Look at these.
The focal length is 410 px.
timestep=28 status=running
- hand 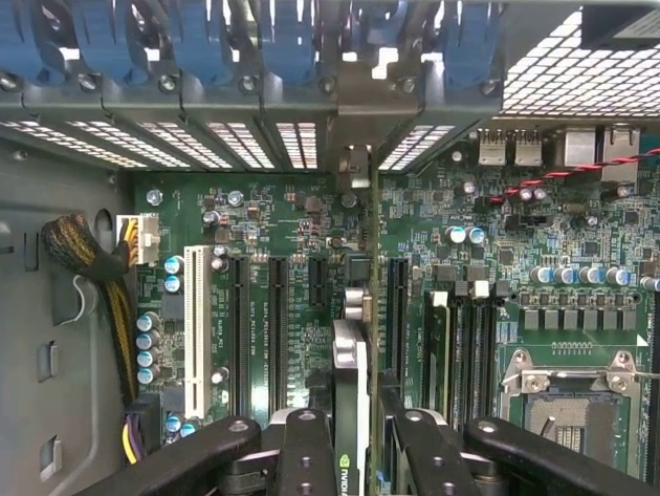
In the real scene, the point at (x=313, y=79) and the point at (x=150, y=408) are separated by 18.2 cm, point to point.
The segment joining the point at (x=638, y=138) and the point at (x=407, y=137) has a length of 12.6 cm.
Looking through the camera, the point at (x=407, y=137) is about 13.8 cm away.
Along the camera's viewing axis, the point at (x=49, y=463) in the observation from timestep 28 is 15.8 cm out.
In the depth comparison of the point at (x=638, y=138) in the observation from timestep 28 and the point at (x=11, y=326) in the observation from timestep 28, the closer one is the point at (x=11, y=326) in the observation from timestep 28.
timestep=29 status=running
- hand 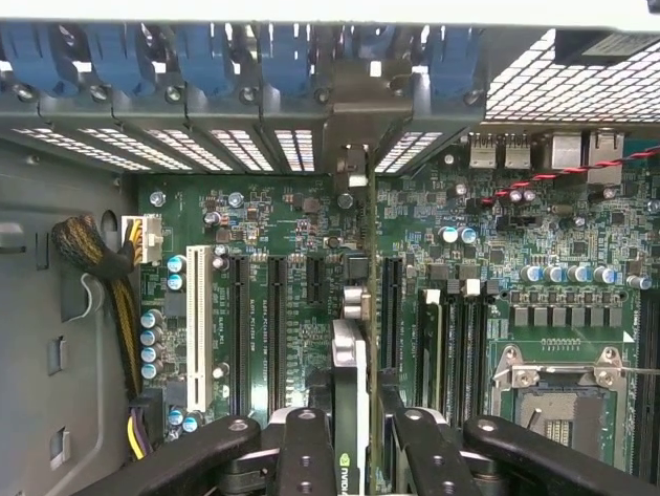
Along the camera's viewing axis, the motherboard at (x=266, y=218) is 22.4 cm out.
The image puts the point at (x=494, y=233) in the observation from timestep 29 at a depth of 22.6 cm.
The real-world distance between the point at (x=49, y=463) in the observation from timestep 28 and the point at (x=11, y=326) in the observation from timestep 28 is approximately 6.1 cm.
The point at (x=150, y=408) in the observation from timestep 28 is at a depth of 20.5 cm.
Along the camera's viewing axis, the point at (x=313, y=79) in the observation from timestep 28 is 10.2 cm out.
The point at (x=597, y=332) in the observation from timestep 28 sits 21.9 cm from the camera.
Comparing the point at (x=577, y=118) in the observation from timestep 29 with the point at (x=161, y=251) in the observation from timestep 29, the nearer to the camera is the point at (x=577, y=118) in the observation from timestep 29.
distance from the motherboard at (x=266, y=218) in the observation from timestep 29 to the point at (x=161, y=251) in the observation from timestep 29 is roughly 5.9 cm
